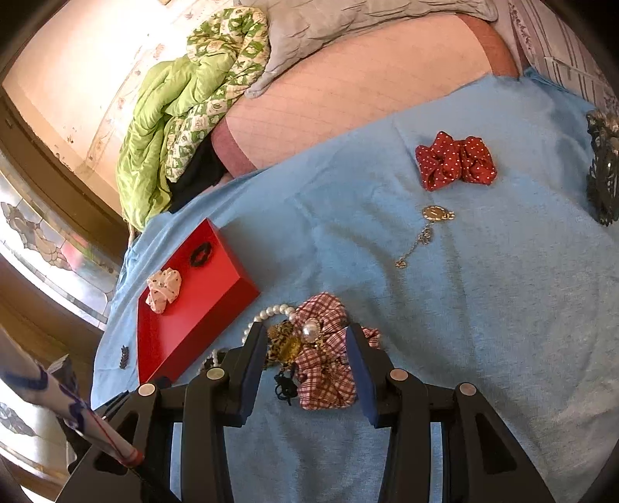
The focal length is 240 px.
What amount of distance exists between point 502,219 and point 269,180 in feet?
1.345

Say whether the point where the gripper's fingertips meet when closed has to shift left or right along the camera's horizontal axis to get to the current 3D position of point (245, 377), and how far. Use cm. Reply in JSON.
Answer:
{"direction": "left", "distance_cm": 2.3}

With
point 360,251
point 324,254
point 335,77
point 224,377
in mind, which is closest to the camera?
point 224,377

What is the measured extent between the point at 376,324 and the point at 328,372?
55mm

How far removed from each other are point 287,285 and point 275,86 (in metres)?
0.445

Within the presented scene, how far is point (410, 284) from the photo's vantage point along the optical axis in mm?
185

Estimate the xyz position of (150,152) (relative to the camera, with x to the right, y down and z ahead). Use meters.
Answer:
(-0.480, -0.357, 0.559)

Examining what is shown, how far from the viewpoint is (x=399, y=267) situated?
0.654ft

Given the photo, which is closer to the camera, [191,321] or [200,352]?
[200,352]

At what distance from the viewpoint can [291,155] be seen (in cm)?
50.8

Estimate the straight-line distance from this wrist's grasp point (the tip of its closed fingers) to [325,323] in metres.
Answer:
0.048

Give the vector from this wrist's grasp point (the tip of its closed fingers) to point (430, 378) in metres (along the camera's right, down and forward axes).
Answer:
(0.085, 0.040, 0.005)

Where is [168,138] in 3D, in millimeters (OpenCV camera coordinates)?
(-417, -392, 560)

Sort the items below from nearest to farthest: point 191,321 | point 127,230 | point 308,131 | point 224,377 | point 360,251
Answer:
point 224,377
point 360,251
point 191,321
point 308,131
point 127,230

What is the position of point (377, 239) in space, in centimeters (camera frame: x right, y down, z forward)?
(7.2, -2.8, 23.0)

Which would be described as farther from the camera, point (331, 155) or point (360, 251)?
point (331, 155)

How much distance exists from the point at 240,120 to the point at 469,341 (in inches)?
23.07

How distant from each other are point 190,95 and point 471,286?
0.675 metres

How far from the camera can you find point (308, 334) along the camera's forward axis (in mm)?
178

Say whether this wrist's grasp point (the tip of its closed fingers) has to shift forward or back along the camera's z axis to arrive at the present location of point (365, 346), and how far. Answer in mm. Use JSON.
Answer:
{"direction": "back", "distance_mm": 34}

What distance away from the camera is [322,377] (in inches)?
6.09

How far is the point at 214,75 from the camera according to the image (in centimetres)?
38.1

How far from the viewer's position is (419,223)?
21.1cm

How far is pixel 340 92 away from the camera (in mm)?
385

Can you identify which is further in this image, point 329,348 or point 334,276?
point 334,276

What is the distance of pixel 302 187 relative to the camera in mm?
364
